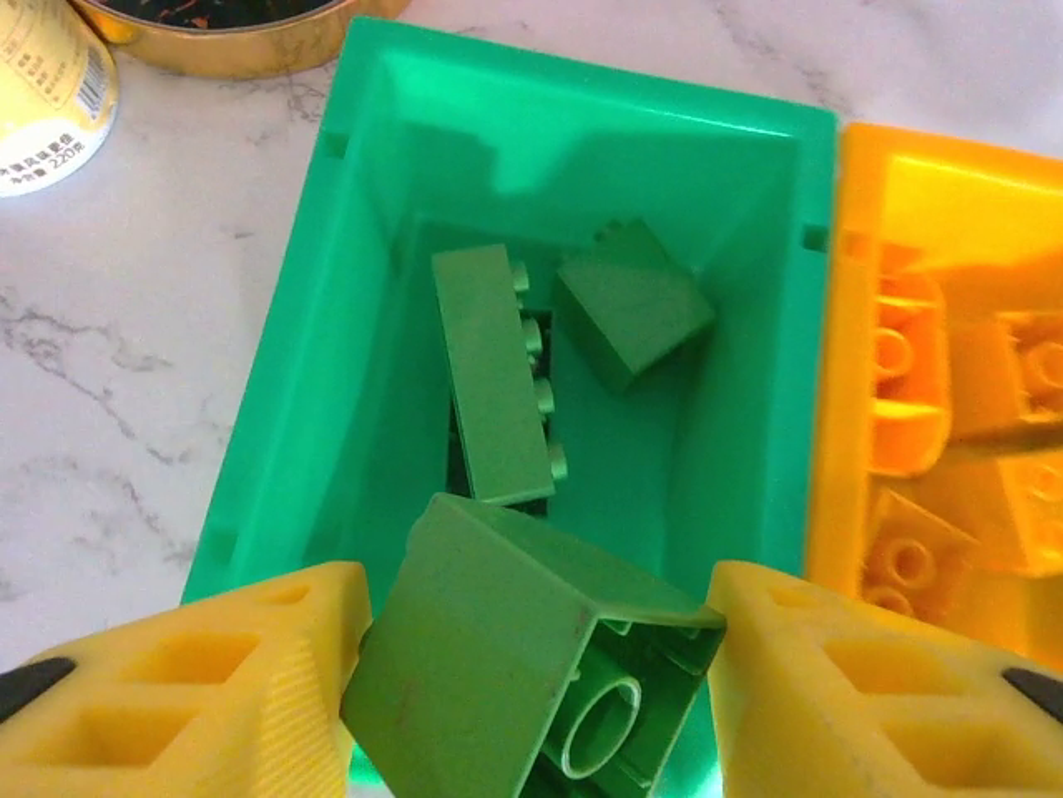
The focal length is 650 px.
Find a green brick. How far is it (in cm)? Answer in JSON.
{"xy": [529, 669], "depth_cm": 7.0}
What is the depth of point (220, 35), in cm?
21.6
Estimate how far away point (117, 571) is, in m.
0.20
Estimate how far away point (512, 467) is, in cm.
15.6
